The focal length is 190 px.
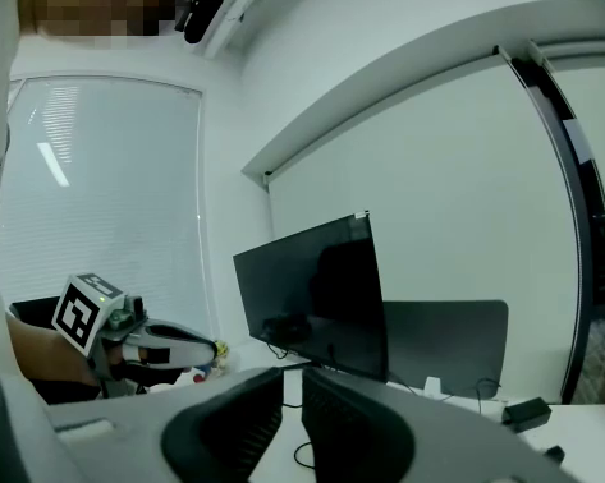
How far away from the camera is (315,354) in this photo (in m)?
0.486

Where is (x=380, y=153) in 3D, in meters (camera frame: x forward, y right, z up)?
(0.710, 0.302, 0.345)

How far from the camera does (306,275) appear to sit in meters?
0.485

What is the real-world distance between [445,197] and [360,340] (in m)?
0.517

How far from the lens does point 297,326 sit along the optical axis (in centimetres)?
53.1

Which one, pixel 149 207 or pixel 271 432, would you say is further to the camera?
pixel 149 207

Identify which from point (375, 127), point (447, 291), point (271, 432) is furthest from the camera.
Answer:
point (375, 127)

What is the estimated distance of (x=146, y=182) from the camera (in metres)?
0.823

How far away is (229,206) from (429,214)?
98.0 cm

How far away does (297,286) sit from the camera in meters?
0.515

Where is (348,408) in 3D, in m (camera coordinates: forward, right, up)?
(0.063, 0.021, -0.070)

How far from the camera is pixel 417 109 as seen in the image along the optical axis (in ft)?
1.960

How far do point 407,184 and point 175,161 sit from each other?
1153mm

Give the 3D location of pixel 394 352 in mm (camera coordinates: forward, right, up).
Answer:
(441, 254, -290)

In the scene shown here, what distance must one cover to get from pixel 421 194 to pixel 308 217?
0.527m

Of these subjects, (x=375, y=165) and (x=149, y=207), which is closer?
(x=375, y=165)

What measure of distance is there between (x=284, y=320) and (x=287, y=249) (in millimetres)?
232

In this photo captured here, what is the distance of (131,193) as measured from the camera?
2.495ft

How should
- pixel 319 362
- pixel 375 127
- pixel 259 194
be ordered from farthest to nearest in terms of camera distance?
pixel 259 194
pixel 375 127
pixel 319 362

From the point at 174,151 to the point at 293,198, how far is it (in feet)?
2.464

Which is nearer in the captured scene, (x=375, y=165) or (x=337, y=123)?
(x=375, y=165)

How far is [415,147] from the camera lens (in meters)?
0.613

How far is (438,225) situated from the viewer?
56.0 cm
